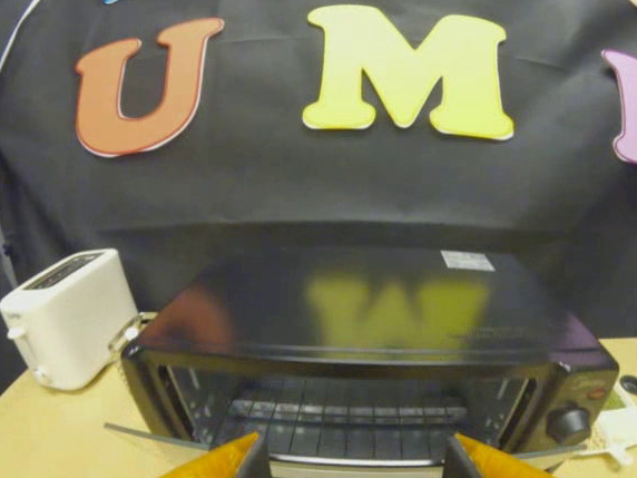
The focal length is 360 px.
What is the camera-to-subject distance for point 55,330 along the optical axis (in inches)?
13.97

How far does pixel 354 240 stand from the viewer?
0.569 m

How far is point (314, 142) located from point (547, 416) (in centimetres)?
51.8

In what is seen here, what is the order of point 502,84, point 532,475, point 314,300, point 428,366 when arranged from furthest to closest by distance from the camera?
point 502,84, point 314,300, point 428,366, point 532,475

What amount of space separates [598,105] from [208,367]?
2.454ft

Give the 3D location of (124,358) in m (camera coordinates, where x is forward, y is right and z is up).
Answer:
(0.201, -0.133, -0.082)

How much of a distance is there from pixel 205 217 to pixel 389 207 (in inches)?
11.80

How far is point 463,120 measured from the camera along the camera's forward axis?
0.528 metres

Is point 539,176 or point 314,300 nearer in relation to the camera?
point 314,300

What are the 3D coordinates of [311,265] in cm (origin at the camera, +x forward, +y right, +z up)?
(33.5, -0.7, -2.8)

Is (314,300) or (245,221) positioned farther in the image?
(245,221)

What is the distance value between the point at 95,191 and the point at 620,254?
1022 mm

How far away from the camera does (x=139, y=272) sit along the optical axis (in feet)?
1.988

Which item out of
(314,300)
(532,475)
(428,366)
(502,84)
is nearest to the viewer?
(532,475)

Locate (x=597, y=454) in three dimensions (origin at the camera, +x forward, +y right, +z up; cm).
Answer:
(24.1, 32.2, -26.8)

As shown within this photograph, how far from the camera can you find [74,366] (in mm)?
374

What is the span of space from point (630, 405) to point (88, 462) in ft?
2.282

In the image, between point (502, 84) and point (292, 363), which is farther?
point (502, 84)

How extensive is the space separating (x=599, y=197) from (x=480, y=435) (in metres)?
0.543

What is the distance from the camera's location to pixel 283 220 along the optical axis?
22.65 inches

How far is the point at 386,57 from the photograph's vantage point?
0.524 metres

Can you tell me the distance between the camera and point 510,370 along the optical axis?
0.564 feet

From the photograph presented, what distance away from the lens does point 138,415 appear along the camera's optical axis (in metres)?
0.350
